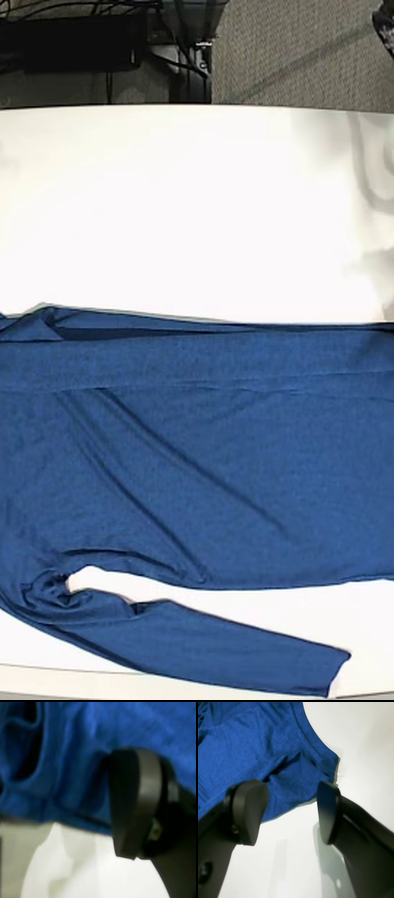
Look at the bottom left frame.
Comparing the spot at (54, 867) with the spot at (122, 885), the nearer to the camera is the spot at (54, 867).
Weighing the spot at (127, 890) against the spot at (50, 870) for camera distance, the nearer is the spot at (50, 870).
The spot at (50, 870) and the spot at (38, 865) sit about 0.008 metres from each other.
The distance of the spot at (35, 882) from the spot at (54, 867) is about 0.012 metres.
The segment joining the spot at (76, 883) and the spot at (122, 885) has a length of 0.036 metres.
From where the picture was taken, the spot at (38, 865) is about 0.131 metres away.
